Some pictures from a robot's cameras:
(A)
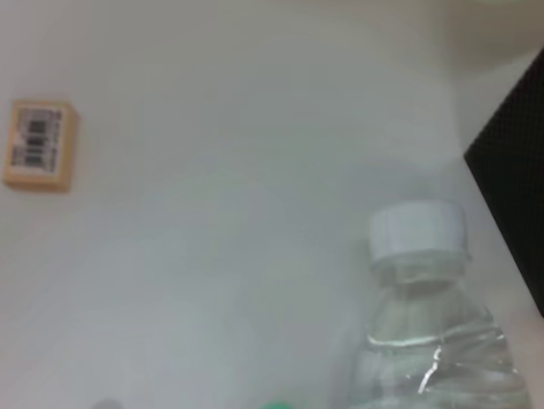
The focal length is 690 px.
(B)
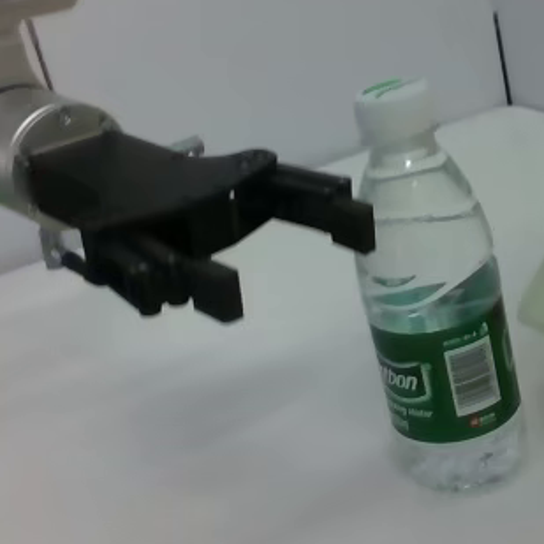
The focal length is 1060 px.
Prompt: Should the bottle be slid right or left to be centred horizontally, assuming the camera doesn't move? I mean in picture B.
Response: left

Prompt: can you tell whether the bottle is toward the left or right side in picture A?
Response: right

